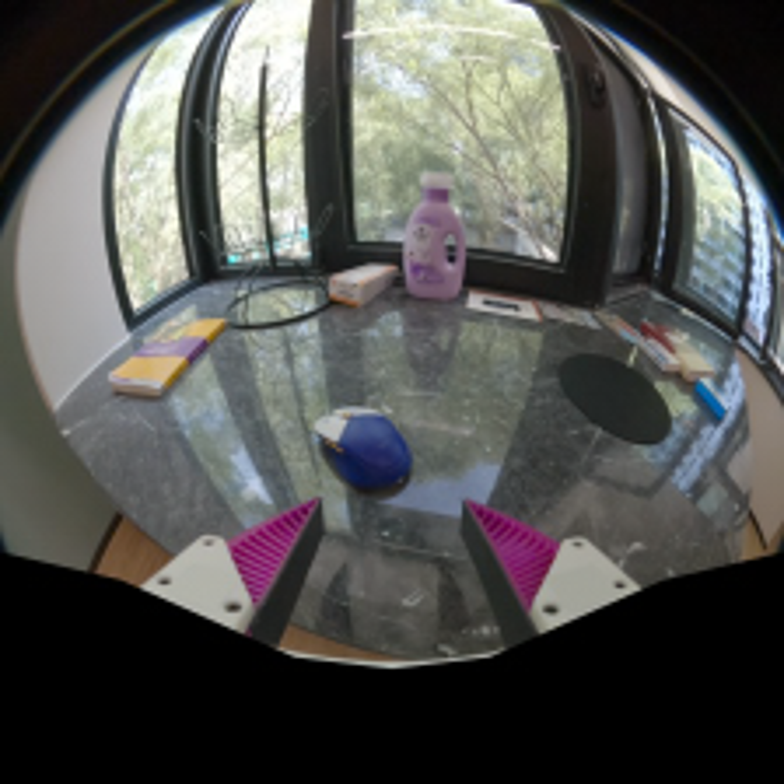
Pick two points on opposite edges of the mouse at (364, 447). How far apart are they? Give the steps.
Real span ≈ 6.9 cm
Edges: (332, 464), (398, 431)
Apparent span = √((398 − 332)² + (464 − 431)²) = 74 px
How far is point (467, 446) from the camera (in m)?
0.31
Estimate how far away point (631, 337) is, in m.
0.53
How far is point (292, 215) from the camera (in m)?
0.72
